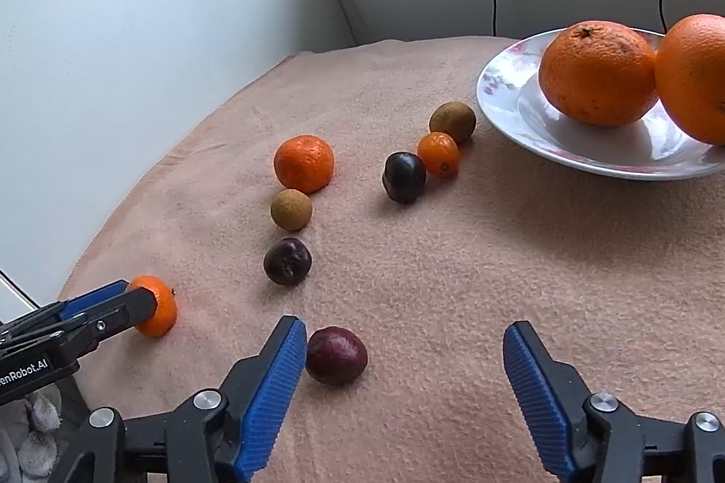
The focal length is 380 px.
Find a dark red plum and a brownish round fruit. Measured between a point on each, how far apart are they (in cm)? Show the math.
Dark red plum: pixel (337, 356), depth ≈ 13.9 cm
Brownish round fruit: pixel (452, 122), depth ≈ 22.5 cm
Difference across the image ≈ 12.6 cm
Depth difference = 22.5 - 13.9 = 8.6 cm
Total distance = √(difference across the image² + depth difference²) = √(12.6² + 8.6²) = 15.3 cm
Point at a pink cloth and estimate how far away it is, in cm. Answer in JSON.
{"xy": [523, 271], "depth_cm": 15.6}
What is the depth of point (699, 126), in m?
0.13
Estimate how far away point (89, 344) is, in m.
0.14
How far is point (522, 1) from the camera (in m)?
0.42
